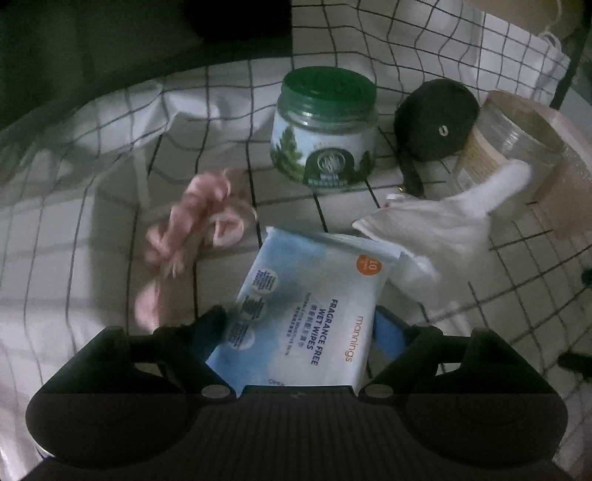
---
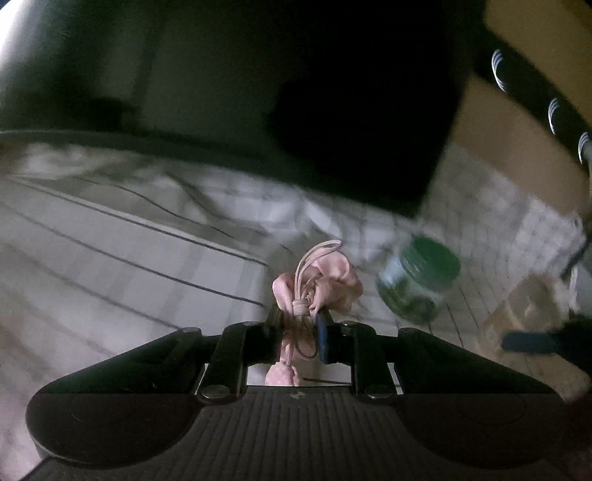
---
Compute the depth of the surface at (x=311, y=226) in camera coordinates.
around 35.0 centimetres
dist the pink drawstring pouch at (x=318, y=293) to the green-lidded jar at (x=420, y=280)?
around 17.8 centimetres
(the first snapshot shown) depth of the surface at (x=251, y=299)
around 14.6 centimetres
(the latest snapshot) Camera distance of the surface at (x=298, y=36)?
around 18.6 centimetres
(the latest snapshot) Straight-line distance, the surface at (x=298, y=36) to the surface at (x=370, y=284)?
around 28.0 centimetres
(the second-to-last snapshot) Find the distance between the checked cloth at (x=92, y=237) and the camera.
around 14.1 centimetres
